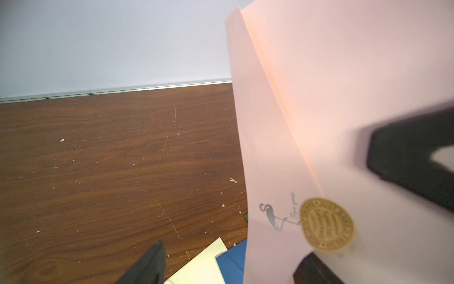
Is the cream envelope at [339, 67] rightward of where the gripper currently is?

Yes.

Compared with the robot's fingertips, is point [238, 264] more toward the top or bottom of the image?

Bottom.

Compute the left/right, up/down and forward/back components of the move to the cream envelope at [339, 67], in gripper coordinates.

Right 4.5 cm, then up 8.8 cm, then forward 1.0 cm.

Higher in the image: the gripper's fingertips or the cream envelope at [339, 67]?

The cream envelope at [339, 67].

